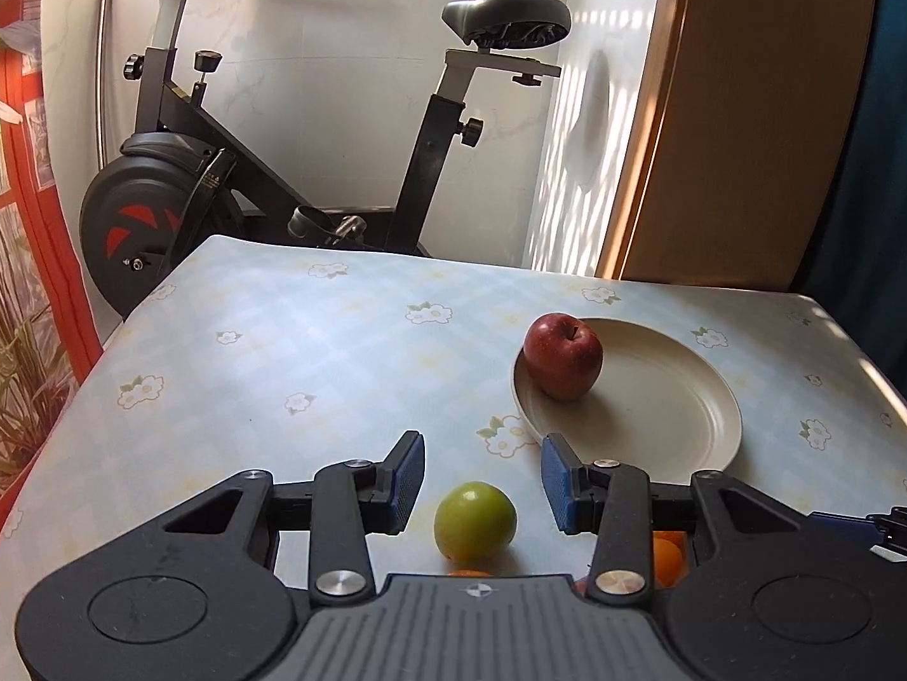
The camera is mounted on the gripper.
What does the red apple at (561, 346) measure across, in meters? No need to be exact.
Around 0.07 meters.
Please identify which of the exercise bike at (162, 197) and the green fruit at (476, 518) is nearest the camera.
The green fruit.
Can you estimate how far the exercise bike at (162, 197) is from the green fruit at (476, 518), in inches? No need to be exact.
Around 36 inches.
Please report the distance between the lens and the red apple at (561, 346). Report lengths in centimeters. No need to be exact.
Around 35 centimeters.
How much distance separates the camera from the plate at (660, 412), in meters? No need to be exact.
Around 0.37 meters.
